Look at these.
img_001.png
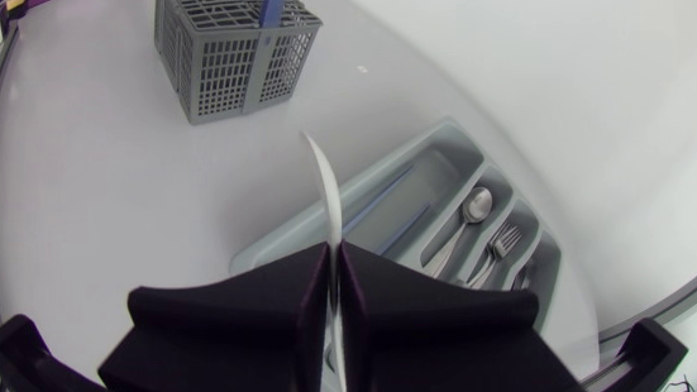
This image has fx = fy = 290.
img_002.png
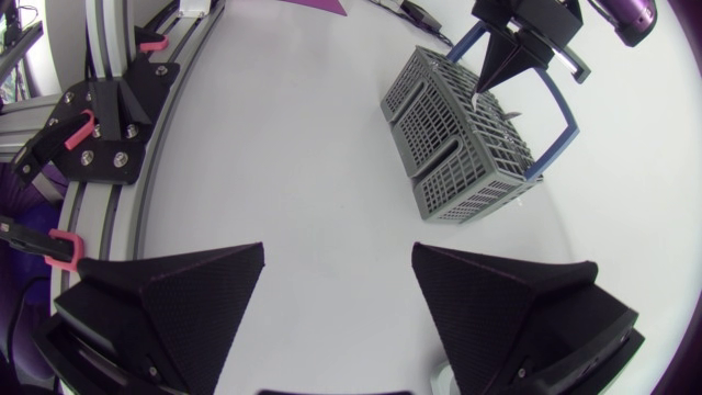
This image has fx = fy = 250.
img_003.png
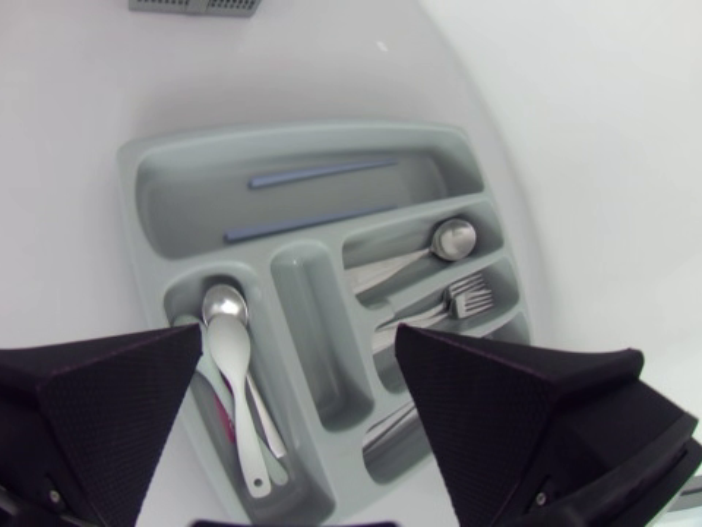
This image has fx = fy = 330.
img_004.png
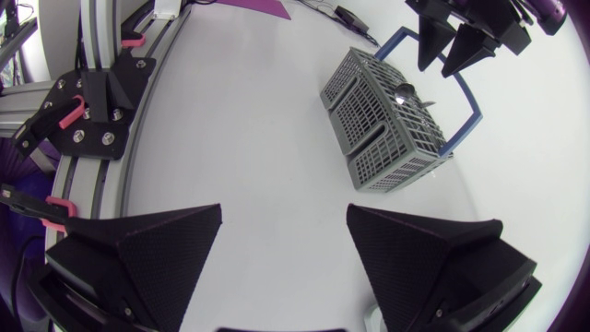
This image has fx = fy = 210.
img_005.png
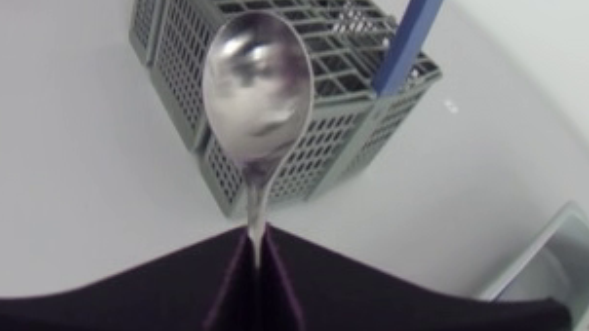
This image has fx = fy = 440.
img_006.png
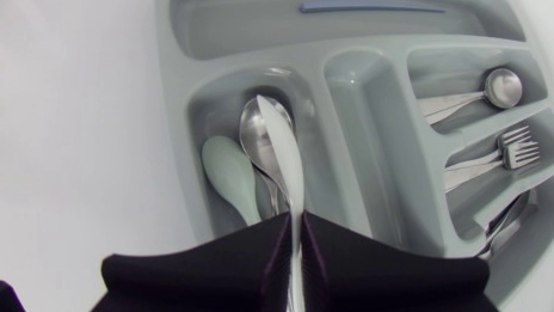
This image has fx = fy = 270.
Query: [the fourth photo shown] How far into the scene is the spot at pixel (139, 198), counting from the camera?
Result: 17.4 cm.
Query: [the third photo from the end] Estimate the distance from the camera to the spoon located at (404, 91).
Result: 25.4 cm.
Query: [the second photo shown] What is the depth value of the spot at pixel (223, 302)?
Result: 7.2 cm.
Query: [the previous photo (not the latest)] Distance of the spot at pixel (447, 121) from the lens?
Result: 49.5 cm.
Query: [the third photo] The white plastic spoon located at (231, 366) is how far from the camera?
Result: 19.1 cm.
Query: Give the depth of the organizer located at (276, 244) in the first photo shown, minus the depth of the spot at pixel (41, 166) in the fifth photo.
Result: -6.1 cm.
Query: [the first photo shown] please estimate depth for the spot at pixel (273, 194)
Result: 28.0 cm.
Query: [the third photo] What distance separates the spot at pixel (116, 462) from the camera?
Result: 5.4 cm.
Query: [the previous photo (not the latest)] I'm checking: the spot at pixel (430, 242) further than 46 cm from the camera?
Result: No.
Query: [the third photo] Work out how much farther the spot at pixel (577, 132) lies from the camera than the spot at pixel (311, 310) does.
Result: 24.2 cm.
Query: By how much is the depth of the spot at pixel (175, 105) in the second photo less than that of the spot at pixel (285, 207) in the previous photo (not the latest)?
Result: 10.4 cm.
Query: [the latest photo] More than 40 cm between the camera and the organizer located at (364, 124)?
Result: No.
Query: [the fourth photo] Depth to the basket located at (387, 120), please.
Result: 23.7 cm.
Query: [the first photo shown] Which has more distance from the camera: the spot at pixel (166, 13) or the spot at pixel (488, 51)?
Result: The spot at pixel (488, 51).
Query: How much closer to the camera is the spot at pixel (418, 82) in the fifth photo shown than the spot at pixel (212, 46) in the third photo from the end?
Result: 6.1 cm.
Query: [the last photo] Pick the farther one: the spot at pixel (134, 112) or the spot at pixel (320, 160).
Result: The spot at pixel (134, 112).
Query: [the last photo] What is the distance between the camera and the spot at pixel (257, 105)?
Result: 12.4 cm.
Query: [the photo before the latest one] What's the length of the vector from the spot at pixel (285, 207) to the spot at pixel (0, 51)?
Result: 28.0 cm.
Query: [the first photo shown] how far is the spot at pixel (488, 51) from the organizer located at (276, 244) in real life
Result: 63.2 cm.
